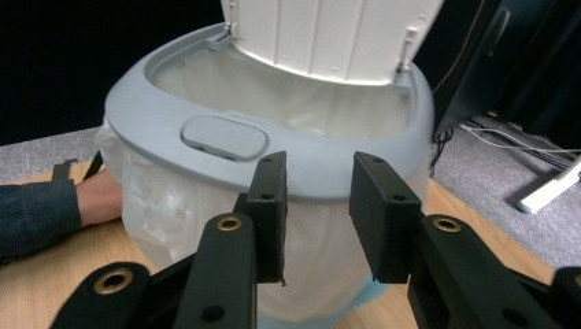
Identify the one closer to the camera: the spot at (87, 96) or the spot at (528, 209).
spot at (87, 96)

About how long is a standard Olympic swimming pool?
A standard Olympic swimming pool is 50 metres long.

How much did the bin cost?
I can't tell what the bin cost from the photo.

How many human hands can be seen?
One hand.

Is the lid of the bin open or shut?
The lid of the bin is open.

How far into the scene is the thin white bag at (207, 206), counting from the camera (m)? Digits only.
0.142

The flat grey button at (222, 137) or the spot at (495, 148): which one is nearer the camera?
flat grey button at (222, 137)

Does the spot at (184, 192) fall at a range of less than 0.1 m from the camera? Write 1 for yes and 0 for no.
0

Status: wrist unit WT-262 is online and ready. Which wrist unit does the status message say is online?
The status message says wrist unit WT-262 is online.

